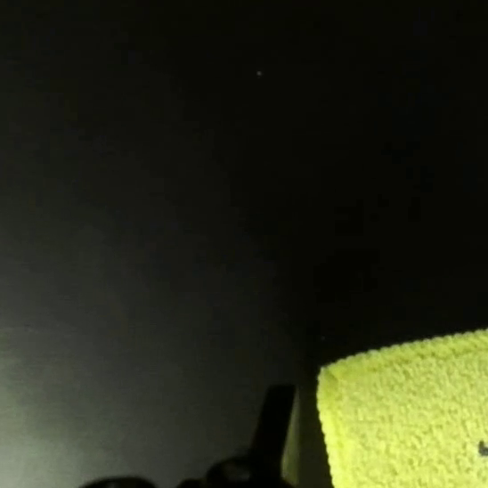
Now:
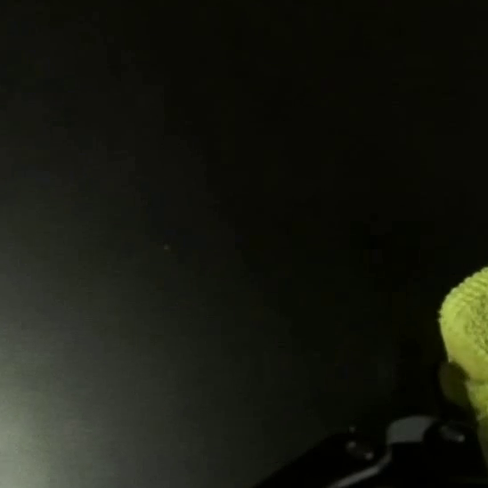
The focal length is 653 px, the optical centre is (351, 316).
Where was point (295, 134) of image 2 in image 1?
[453, 232]
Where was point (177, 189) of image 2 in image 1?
[338, 286]
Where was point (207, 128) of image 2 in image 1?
[369, 229]
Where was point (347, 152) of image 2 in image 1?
out of view
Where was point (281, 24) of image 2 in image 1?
[446, 130]
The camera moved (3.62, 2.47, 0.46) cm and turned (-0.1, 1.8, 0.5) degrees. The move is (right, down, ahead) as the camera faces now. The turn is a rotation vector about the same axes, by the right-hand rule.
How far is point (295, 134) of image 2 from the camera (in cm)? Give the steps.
In image 1: (453, 232)
Lens distortion: small
Without the rotation = (453, 232) rotated by (0.1, -1.8, -0.5) degrees = (431, 230)
Parallax in x = 431 - 295 = 136 px
Pixels from centre = 431 - 351 = 80 px
Depth = (focal length × move right - pixels from centre × move ahead) / parallax = (653 × 3.62 - 80 × 0.46) / 136 = (2363.86 - 36.8) / 136 = 2327.06 / 136 = 17.1 cm
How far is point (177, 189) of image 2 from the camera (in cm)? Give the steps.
In image 1: (338, 286)
Lens distortion: small
Without the rotation = (338, 286) rotated by (0.1, -1.8, -0.5) degrees = (317, 285)
Parallax in x = 317 - 177 = 140 px
Pixels from centre = 317 - 351 = -34 px
Depth = (focal length × move right - pixels from centre × move ahead) / parallax = (653 × 3.62 - (-34) × 0.46) / 140 = (2363.86 - (-15.64)) / 140 = 2379.5 / 140 = 17.0 cm
